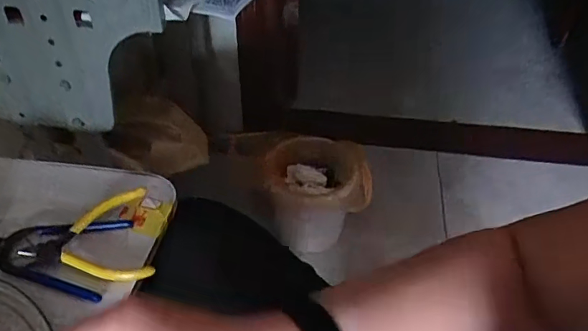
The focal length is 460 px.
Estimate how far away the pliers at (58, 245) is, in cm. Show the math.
Edge pixels: (23, 267), (153, 267)
Physical span parallel to the image plane ≈ 12.1 cm
Span in the image = 153 − 23 = 130 px
Distance from the camera = focal length × physical span ÷ span in the image = 460 × 12.1 ÷ 130 = 42.8 cm
